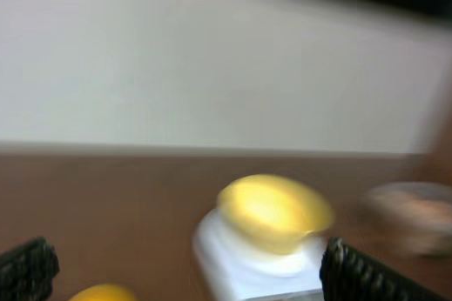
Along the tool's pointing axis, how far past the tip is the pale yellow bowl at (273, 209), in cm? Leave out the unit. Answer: 26
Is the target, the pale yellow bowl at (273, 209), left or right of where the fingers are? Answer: right
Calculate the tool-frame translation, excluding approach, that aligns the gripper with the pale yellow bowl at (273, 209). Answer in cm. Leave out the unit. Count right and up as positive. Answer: [12, -17]
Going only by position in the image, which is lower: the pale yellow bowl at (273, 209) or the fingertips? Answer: the fingertips
